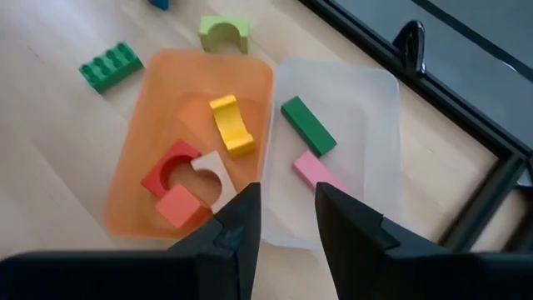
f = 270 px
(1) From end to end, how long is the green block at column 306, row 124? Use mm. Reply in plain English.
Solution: Measured end to end, the green block at column 306, row 124 is approximately 76 millimeters.
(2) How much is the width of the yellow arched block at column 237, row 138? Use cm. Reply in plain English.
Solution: The yellow arched block at column 237, row 138 measures 2.9 centimeters across.
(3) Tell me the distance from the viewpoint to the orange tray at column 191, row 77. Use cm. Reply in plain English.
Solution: In camera coordinates, the orange tray at column 191, row 77 has a depth of 31.9 centimeters.
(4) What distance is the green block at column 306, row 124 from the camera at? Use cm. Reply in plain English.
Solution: In camera coordinates, the green block at column 306, row 124 has a depth of 31.9 centimeters.
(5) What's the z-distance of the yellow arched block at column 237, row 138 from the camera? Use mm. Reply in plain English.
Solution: From the lens, the yellow arched block at column 237, row 138 is about 293 millimeters away.
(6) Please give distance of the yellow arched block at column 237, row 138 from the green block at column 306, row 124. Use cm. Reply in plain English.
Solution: The yellow arched block at column 237, row 138 and the green block at column 306, row 124 are 8.4 centimeters apart.
